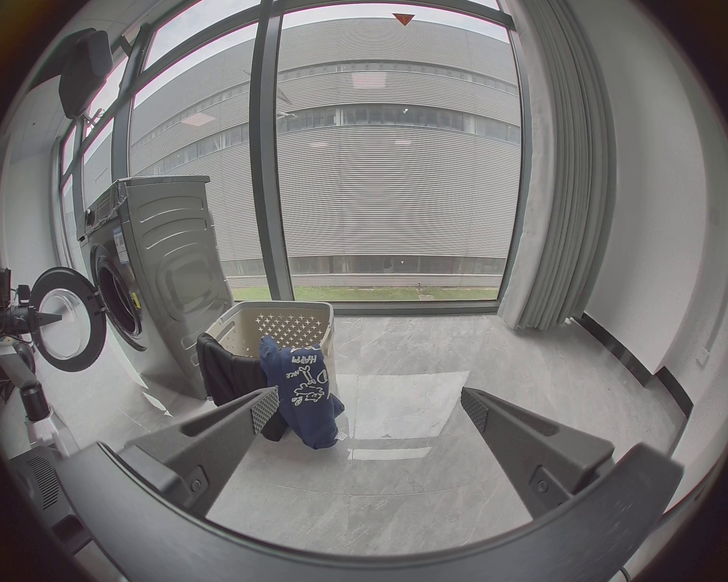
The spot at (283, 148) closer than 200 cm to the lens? yes
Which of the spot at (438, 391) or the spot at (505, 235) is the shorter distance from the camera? the spot at (438, 391)
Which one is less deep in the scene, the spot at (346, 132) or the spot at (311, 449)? the spot at (311, 449)
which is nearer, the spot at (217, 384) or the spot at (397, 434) the spot at (217, 384)
